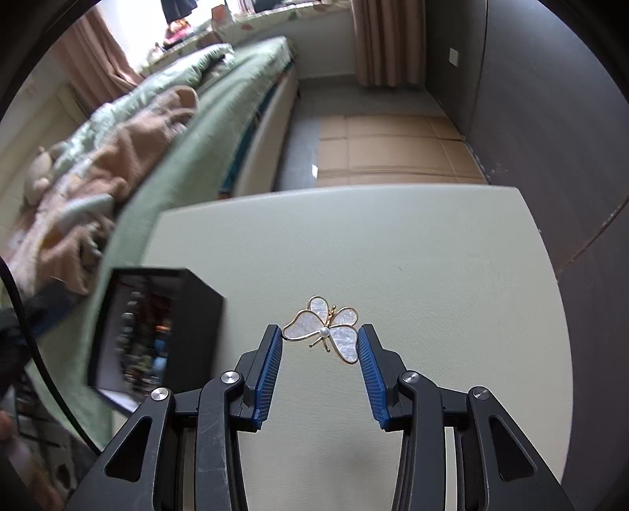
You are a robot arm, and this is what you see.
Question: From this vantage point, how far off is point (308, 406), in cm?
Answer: The camera is 15.0 cm from point (308, 406).

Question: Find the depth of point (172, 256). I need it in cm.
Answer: Looks like 23.4 cm.

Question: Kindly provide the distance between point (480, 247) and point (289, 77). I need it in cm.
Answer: Straight line: 127.7 cm.

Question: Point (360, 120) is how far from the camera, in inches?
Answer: Somewhere near 40.4 in.

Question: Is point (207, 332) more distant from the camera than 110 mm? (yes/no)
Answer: Yes.

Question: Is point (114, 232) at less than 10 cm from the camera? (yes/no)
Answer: No.

